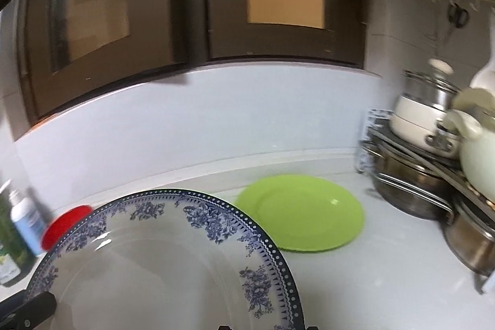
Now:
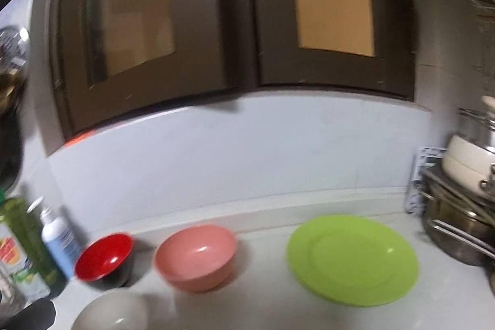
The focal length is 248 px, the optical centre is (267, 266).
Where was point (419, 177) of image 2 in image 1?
[367, 137]
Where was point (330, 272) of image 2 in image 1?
[277, 225]
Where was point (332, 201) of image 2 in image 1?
[280, 162]
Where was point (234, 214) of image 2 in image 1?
[186, 180]
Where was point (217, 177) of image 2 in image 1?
[169, 146]
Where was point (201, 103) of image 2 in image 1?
[154, 78]
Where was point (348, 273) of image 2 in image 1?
[295, 225]
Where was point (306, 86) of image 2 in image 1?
[254, 58]
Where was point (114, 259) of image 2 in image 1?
hidden
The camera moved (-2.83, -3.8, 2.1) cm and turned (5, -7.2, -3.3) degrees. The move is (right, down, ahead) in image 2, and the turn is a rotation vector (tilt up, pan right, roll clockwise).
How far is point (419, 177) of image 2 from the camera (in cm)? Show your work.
Same point in image 1: (367, 137)
Lens distortion: too large to triangulate
Depth by eye ≈ 42.0 cm
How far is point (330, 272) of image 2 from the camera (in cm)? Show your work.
Same point in image 1: (277, 225)
Lens distortion: small
With the camera's turn undone = (277, 225) rotated by (-5, 7.2, 3.3) degrees = (310, 248)
Parallax in y = 248 − 272 = -24 px
Pixels from centre = 248 − 266 = -18 px
Depth = (focal length × move down − pixels from centre × move ahead) / parallax = (248 × (-3.8) − (-18) × 2.1) / (-24) = (-942.4 − (-37.8)) / (-24) = -904.6 / (-24) = 37.7 cm
